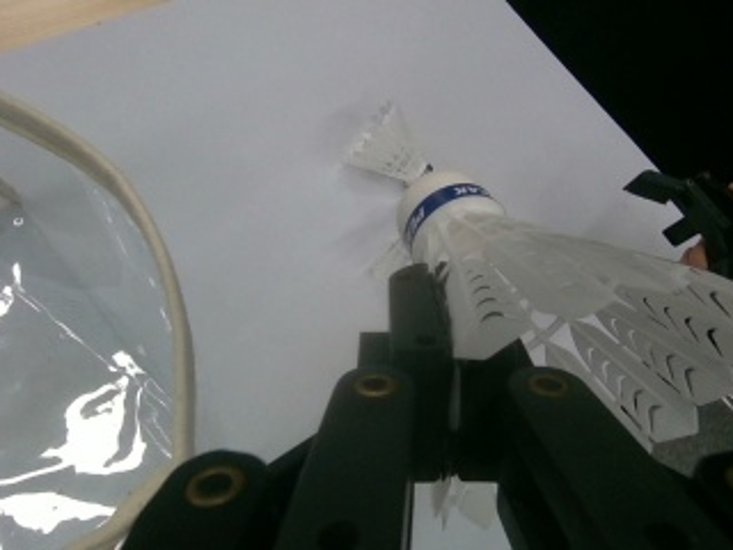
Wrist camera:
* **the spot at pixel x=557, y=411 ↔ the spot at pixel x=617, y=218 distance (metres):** 0.494
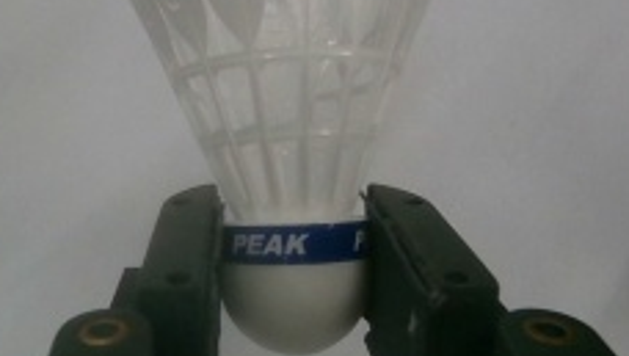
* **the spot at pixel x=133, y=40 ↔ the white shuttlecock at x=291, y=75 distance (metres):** 0.151
